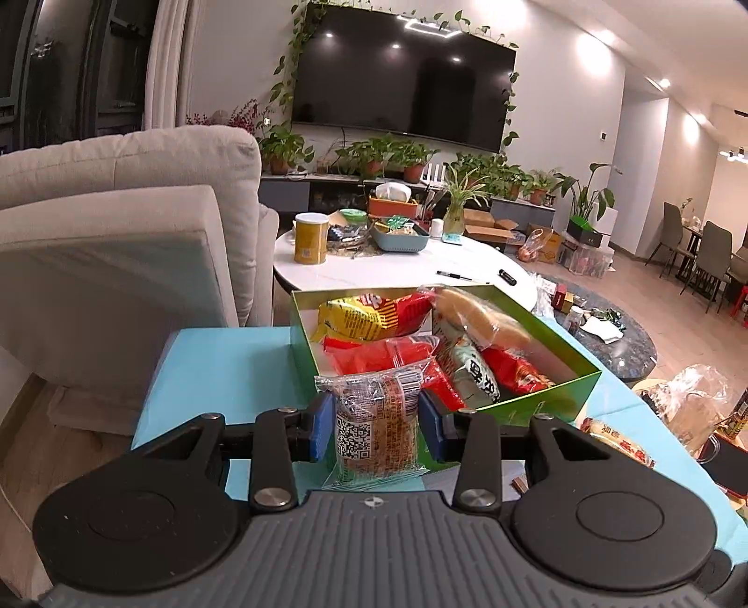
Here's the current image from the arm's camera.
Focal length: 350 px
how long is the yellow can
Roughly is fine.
13 cm
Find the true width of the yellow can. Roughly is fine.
8 cm
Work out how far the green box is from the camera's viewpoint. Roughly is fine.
30 cm
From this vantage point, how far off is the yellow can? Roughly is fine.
84 cm
